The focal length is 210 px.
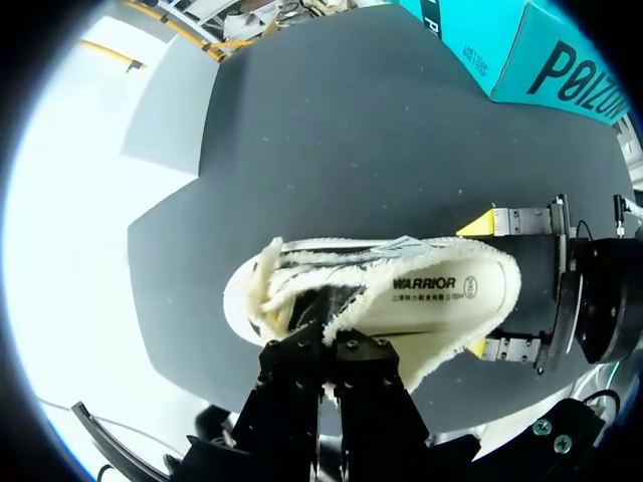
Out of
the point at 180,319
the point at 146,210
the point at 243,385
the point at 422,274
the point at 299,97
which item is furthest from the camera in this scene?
the point at 146,210

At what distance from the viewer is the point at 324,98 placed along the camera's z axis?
207mm

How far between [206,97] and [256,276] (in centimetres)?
35.9

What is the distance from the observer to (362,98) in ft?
0.632

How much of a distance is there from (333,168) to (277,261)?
4.36 inches

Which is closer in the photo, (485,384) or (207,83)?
(485,384)

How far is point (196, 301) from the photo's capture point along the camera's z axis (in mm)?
267

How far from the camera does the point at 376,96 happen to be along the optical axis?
18.7 centimetres

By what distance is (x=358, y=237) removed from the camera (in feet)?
0.639

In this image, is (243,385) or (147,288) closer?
(243,385)

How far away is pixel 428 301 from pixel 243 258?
0.199 m

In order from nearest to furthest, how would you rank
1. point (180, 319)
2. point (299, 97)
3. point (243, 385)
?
point (299, 97), point (243, 385), point (180, 319)

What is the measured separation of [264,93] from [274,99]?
28 millimetres

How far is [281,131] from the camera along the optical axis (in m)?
0.224

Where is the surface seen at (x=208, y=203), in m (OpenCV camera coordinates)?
(-0.166, -0.060, 0.259)

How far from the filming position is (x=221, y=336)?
25.2cm

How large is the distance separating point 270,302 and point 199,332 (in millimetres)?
231

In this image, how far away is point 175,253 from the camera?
28.5 cm

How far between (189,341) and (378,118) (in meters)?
0.422

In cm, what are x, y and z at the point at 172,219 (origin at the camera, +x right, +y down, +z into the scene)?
(-26.4, -4.6, 29.0)

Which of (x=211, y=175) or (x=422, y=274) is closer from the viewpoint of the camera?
(x=422, y=274)

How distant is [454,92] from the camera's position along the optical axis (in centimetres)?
15.8

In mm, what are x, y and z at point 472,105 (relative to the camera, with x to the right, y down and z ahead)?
(158, -153, 152)
